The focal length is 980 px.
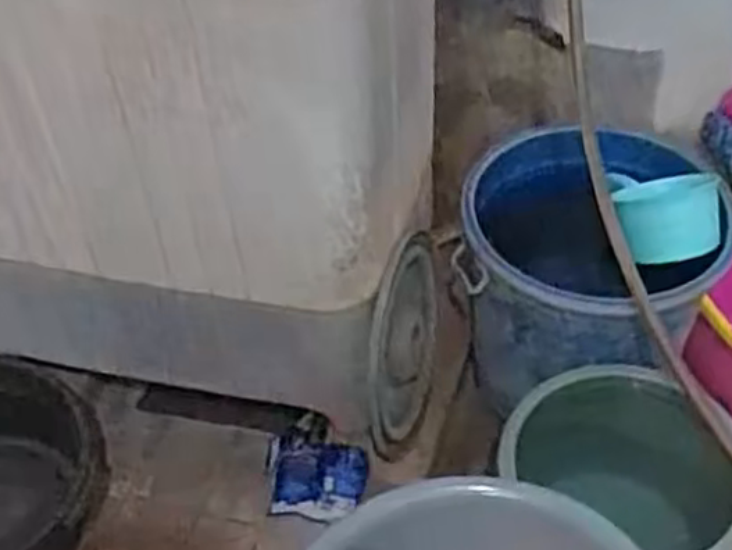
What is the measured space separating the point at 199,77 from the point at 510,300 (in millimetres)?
656

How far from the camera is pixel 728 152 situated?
172.0cm

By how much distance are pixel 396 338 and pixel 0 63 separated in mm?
662

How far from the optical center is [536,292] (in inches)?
54.90

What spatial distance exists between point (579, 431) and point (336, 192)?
551 millimetres

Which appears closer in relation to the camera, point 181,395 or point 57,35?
point 57,35

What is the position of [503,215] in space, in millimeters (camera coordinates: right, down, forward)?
(248, -105, 1737)

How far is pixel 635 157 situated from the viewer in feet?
5.399

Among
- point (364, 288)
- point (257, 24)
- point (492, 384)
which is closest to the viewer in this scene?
point (257, 24)

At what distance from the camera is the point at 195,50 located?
3.402ft

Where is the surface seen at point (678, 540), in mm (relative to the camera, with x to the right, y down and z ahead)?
(462, 394, 1395)

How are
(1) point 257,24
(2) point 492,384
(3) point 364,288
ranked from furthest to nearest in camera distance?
(2) point 492,384 > (3) point 364,288 > (1) point 257,24

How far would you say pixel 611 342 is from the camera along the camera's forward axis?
144.7cm

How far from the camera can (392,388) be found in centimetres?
152.4

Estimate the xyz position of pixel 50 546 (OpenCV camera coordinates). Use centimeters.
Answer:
(-45.7, 40.0, 149.3)

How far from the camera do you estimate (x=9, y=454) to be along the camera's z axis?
63.50 inches

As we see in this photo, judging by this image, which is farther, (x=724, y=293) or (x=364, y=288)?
(x=724, y=293)

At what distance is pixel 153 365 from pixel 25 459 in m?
0.274

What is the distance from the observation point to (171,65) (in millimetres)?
1051

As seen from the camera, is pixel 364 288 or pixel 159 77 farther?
pixel 364 288

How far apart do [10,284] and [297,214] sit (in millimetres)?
488

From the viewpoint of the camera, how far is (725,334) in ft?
5.113

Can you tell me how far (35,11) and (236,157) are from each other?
24.8 cm
